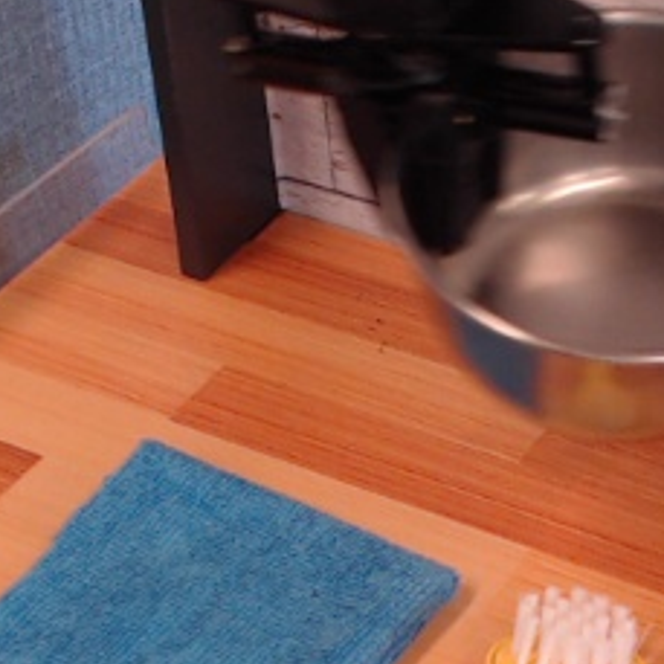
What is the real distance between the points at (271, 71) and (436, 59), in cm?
4.6
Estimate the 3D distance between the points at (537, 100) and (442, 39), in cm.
2.7
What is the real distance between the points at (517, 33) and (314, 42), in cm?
6.6
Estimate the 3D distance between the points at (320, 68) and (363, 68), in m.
0.02
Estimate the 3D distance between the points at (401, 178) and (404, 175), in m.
0.002
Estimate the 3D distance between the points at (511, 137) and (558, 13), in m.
0.05
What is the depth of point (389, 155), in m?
0.44
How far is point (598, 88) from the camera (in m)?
0.42
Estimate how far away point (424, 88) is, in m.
0.43
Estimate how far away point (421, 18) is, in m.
0.41
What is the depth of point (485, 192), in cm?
46.1
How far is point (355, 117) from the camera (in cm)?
43.5
